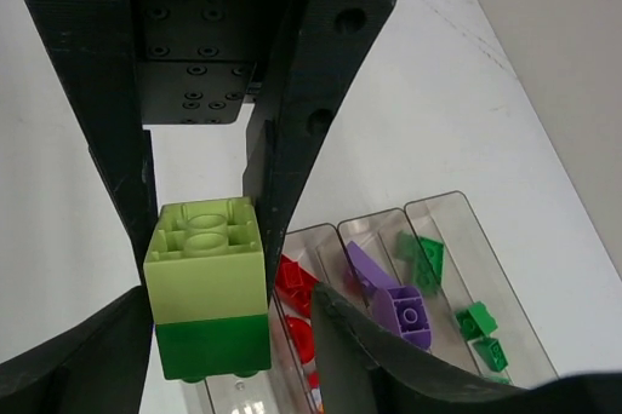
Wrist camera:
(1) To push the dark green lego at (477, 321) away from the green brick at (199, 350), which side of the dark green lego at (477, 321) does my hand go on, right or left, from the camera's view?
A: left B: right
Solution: A
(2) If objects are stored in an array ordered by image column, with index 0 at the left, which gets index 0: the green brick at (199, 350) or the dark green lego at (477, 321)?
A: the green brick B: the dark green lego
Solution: A
